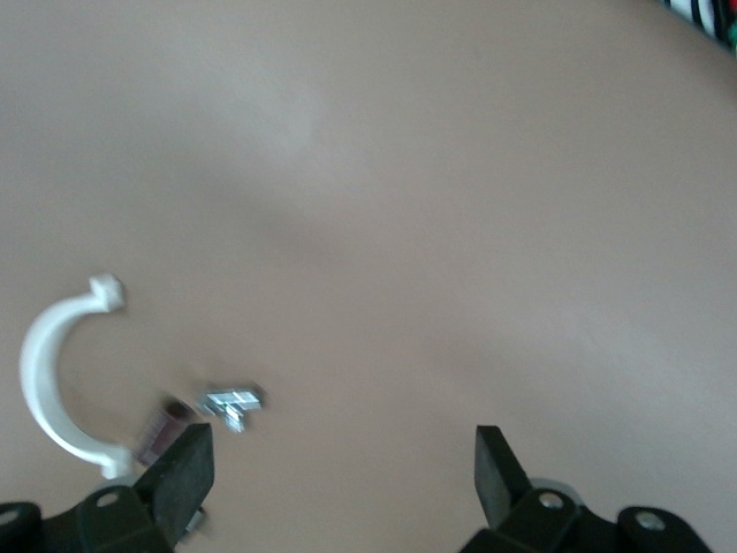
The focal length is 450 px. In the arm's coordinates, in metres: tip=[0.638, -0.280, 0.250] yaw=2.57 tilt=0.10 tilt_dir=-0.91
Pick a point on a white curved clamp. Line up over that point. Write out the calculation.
White curved clamp: pixel (52, 380)
Going straight down, the gripper lands at: (387, 332)
Error right in the image ~ -0.349 m
Error up in the image ~ -0.051 m
Image right, in the arm's axes = (cos(yaw), sin(yaw)) = (cos(2.57), sin(2.57)) = (-0.841, 0.541)
Image up, in the arm's axes = (-sin(yaw), cos(yaw)) = (-0.541, -0.841)
Move = error right * image right + error up * image up = -0.349 * (-0.841, 0.541) + (-0.051) * (-0.541, -0.841) = (0.321, -0.146) m
New position = tip + move = (0.638, -0.280) + (0.321, -0.146) = (0.959, -0.426) m
Length of the move = sqrt(0.321**2 + (-0.146)**2) = 0.353 m
Already lined up (within 0.02 m)? 0.353 >= 0.02, so no
